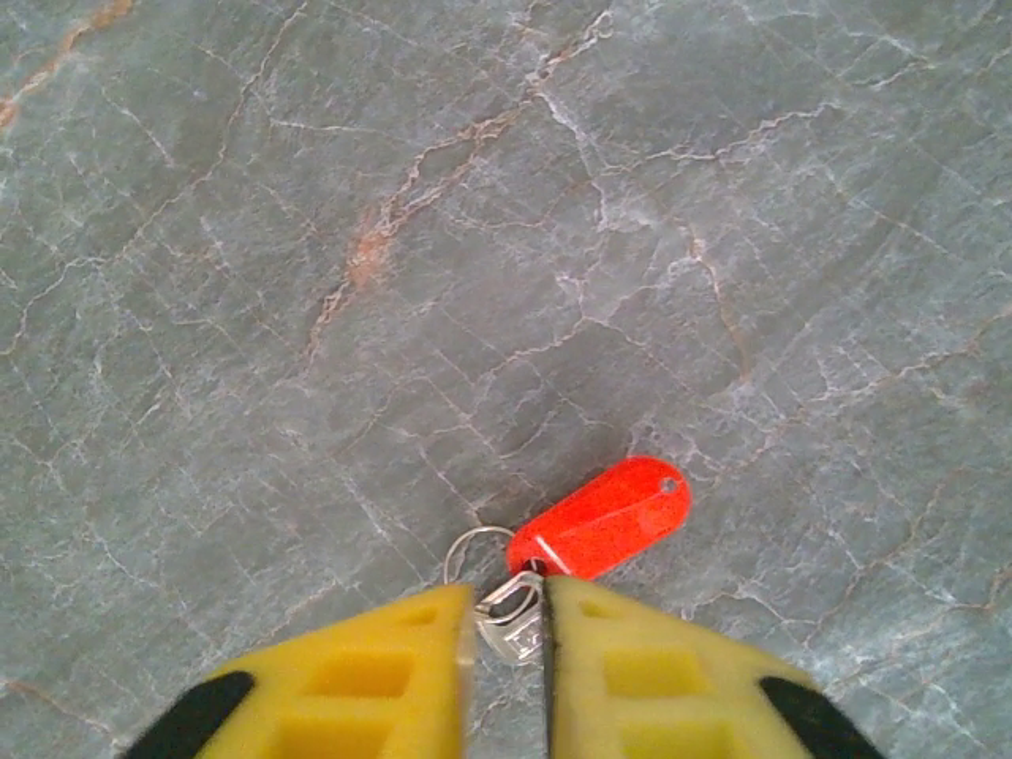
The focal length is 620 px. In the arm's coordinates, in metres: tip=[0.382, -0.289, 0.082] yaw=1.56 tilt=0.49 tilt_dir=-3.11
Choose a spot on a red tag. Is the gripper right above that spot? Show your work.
Red tag: at (630, 506)
Spot straight below the gripper: (515, 530)
Offset right in the picture ≈ 0.027 m
Offset up in the picture ≈ 0.006 m
Picture right, in the arm's axes = (cos(yaw), sin(yaw)) = (cos(1.56), sin(1.56)) = (0.011, 1.000)
Picture up, in the arm's axes = (-sin(yaw), cos(yaw)) = (-1.000, 0.011)
Move = offset right × picture right + offset up × picture up = 0.027 × (0.011, 1.000) + 0.006 × (-1.000, 0.011) = (-0.006, 0.027) m
Target = tip + move = (0.382, -0.289) + (-0.006, 0.027) = (0.376, -0.262) m
Distance to move = √((-0.006)² + 0.027²) = 0.028 m
Lined up (within 0.02 m)? 0.028 ≥ 0.02, so no
